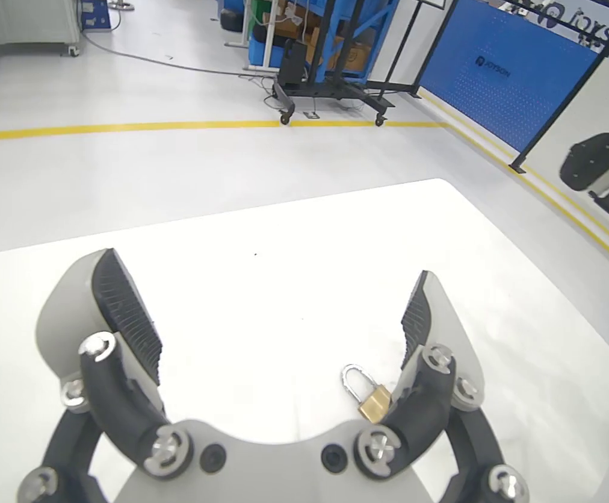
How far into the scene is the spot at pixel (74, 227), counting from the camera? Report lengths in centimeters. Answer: 113.9 centimeters
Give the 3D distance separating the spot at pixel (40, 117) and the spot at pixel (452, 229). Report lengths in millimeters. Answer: 2195 millimeters
